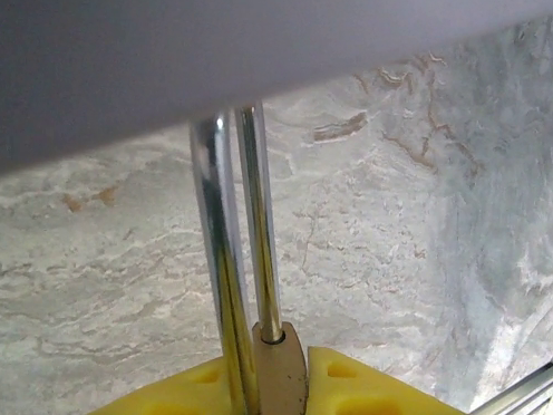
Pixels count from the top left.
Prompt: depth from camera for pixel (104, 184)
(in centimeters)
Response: 9.7

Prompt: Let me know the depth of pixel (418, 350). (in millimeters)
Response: 242

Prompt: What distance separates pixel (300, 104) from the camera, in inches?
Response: 5.0

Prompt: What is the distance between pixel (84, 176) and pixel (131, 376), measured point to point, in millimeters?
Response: 60

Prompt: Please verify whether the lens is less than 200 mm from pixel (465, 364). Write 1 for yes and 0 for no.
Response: 0

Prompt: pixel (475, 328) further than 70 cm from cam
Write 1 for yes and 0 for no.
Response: 0

